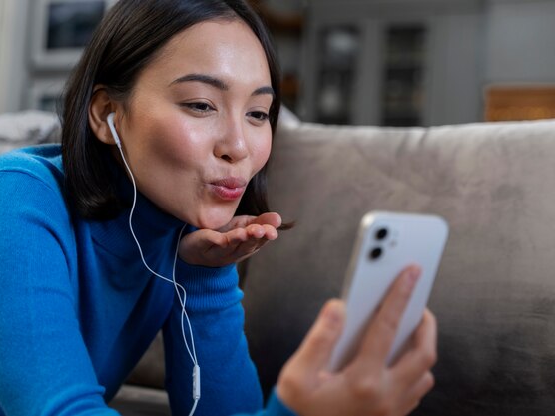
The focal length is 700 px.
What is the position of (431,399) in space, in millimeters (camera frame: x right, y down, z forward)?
(235, 292, 1067)

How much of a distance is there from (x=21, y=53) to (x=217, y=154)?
2.56 metres

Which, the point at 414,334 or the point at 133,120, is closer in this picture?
the point at 414,334

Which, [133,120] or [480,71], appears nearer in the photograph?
[133,120]

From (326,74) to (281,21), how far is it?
0.56 metres

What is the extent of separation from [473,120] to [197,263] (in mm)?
4413

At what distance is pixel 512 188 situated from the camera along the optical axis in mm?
1096

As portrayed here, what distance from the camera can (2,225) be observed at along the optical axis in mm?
733

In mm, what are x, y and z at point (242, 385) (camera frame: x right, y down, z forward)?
(-51, 258, 1014)

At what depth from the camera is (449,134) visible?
4.00 ft

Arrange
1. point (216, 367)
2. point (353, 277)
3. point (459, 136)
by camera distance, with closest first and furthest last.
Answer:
point (353, 277) < point (216, 367) < point (459, 136)

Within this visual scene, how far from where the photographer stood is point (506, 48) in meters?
4.90

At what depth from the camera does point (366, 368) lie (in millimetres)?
511

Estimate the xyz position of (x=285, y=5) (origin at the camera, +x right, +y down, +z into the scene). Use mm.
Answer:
(69, -1649, 5688)

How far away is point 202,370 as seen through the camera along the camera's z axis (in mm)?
1002

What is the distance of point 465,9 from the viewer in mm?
5174

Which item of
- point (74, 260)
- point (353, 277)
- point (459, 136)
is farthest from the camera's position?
point (459, 136)

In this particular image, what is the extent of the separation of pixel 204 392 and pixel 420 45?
192 inches

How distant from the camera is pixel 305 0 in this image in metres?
5.63

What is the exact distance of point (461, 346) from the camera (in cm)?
104

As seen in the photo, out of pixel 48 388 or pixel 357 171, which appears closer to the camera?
pixel 48 388

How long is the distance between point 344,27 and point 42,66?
3.12 m

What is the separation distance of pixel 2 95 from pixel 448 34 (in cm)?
345
